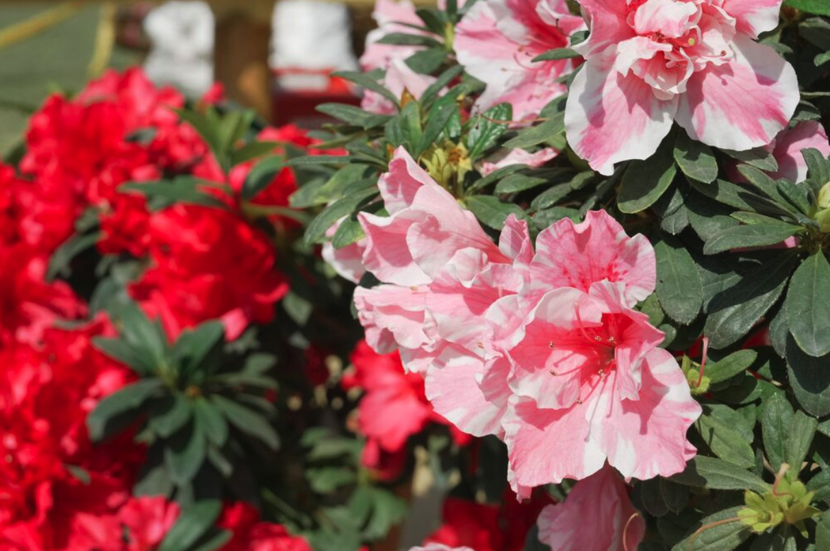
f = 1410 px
**Question:** What's the distance to the pink flower cluster at pixel <526, 333> from the camera position, in centimeters?
**Answer:** Looks like 40.9 cm.

**Question:** Which is closer: the green leaf at pixel <176, 191>, the pink azalea flower at pixel <595, 393>?
**Answer:** I'd say the pink azalea flower.

**Question:** Please report the distance between the lens and the flower petal at pixel <740, 99>. (in centimeters)
**Answer:** About 42.2 cm from the camera.

**Question:** Give the depth of the red azalea flower at pixel <208, 271> relative to the camera. (in centimeters)
**Answer:** Maybe 61.9 cm.

**Question:** Let me know the depth of the point at <735, 379>. (in centimeters)
**Answer:** About 43.3 cm from the camera.

**Question:** What is the depth value of the point at <605, 247>, in centimeters?
**Answer:** The camera is 40.7 cm from the point at <605, 247>.

**Question:** Tell me the distance from the viewpoint to the point at <548, 367>. (in centimeters)
**Answer:** Maybe 41.4 cm.

**Question:** distance from camera to the point at <457, 263>, in centimeters?
**Answer:** Its depth is about 42.2 cm.

